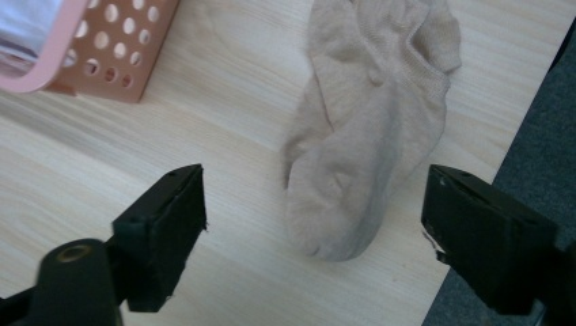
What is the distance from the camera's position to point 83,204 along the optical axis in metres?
0.218

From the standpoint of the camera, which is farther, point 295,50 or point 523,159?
point 523,159

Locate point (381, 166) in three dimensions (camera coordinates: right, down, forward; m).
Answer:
(0.061, 0.002, 0.193)

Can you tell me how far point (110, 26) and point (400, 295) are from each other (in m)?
0.236

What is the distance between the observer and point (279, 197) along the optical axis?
20.2cm

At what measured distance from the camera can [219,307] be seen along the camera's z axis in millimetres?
209

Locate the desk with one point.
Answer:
[224, 122]

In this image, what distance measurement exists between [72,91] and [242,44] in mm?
105

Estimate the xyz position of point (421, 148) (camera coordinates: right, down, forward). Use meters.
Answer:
(0.087, -0.009, 0.190)

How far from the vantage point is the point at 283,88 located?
199 millimetres

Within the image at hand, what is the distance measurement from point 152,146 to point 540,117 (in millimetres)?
977

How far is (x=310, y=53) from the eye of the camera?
0.197m

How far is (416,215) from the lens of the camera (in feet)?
0.631

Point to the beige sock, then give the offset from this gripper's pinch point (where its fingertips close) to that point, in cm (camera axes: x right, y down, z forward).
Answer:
[370, 128], offset (4.5, -2.9, 8.1)

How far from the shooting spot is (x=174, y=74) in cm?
20.7

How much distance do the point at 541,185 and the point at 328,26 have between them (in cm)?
90.9

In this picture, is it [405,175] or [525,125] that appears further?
[525,125]

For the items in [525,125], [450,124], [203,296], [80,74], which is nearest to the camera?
[80,74]

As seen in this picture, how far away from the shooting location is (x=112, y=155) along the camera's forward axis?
214mm
